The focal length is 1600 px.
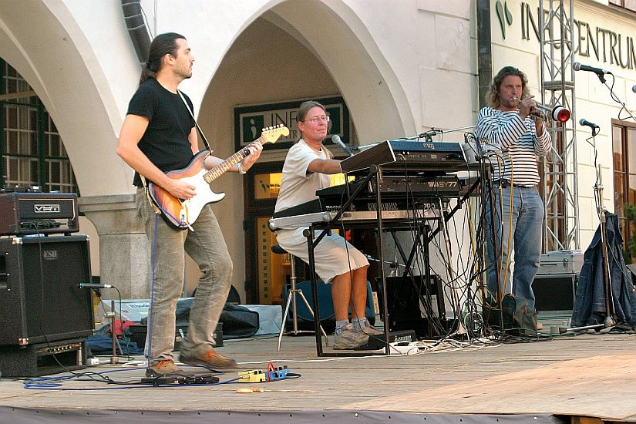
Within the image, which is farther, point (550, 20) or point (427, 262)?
point (550, 20)

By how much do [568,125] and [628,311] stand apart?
8054 mm

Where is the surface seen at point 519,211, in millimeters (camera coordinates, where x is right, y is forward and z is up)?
(1281, 10160, 2)

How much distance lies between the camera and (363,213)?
882cm

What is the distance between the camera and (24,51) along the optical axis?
1202 centimetres

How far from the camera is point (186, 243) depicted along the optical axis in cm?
748

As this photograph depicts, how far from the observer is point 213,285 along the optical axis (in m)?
7.42

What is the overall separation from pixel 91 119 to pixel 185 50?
15.6 ft

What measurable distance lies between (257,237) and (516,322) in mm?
9850

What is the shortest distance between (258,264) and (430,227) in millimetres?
8508

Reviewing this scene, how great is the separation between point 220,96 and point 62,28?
25.4 ft

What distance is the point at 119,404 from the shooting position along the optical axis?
18.3 feet

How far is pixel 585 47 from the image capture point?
64.3 ft

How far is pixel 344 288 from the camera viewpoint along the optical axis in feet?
29.7

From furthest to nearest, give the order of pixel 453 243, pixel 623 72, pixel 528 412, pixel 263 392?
pixel 623 72, pixel 453 243, pixel 263 392, pixel 528 412

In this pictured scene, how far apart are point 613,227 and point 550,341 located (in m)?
1.43

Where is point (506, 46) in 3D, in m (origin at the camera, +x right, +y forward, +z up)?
(2.08, 17.71, 1.83)

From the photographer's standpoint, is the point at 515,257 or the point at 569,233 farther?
the point at 569,233

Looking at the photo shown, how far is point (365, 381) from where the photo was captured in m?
6.32

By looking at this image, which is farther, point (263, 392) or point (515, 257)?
point (515, 257)

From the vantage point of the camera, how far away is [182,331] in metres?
9.84

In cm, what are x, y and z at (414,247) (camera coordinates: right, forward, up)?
(58, 968, -21)

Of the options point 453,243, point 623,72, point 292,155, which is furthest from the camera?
point 623,72
